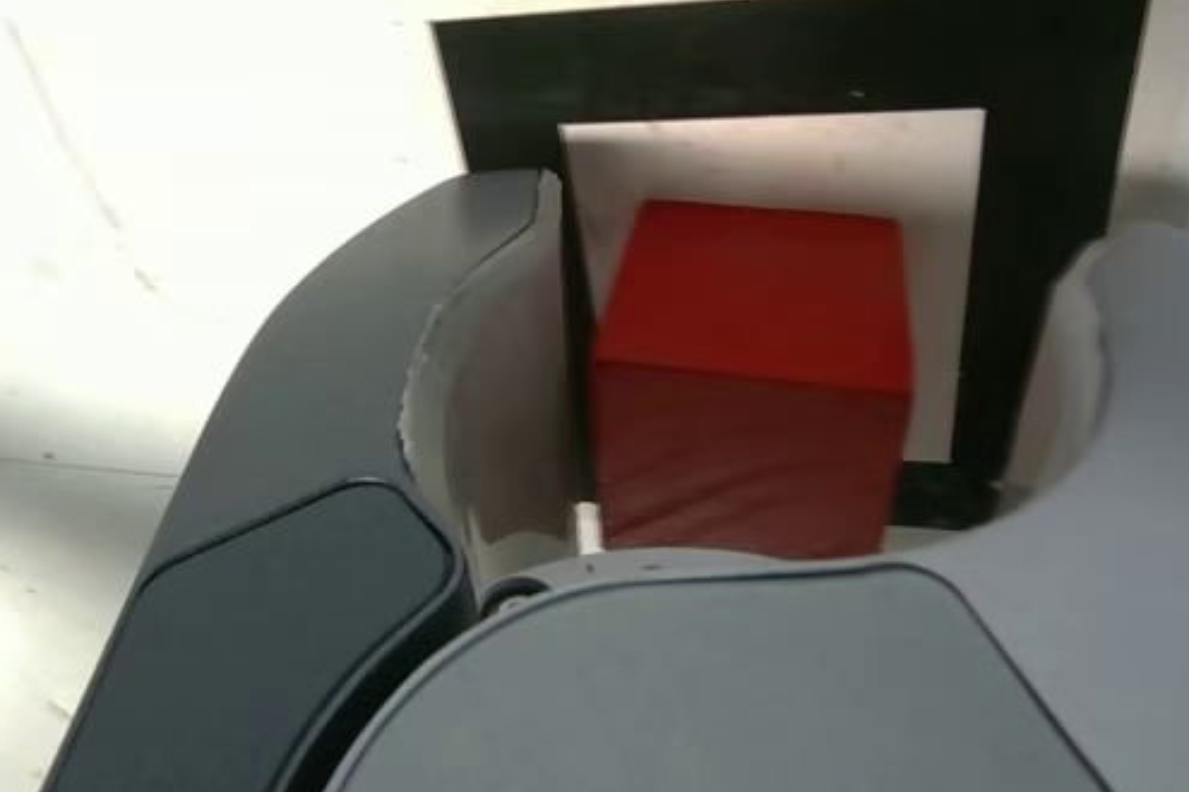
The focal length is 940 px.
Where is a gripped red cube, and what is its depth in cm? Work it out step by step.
Pixel: (753, 363)
Endpoints: (591, 370), (912, 392)
Apparent size = √((912 − 591)² + (392 − 370)²) = 322 px
Actual size ≈ 4.0 cm
Distance from the camera = focal length × actual size ÷ apparent size = 940 × 4.0 ÷ 322 = 11.7 cm
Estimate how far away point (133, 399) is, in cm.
21.8
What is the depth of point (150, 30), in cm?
15.7
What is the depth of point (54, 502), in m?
0.255
